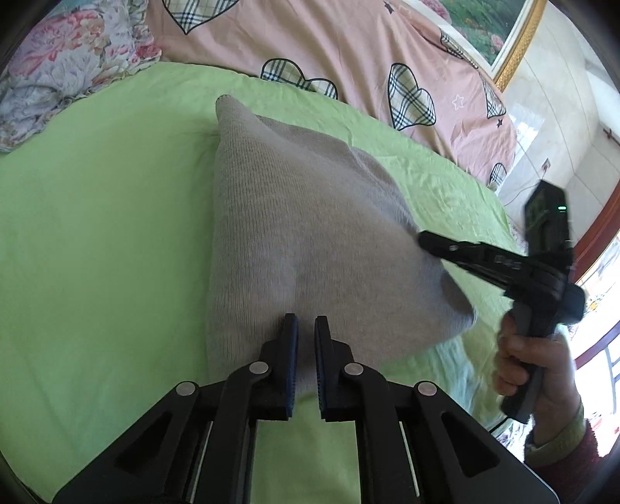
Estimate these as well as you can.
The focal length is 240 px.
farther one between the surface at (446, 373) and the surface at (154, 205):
The surface at (446, 373).
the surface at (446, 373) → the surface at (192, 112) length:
45 centimetres.
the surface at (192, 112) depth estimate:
27 centimetres.
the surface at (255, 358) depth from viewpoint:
10 centimetres.
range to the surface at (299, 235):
14 centimetres.
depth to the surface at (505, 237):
59 centimetres.
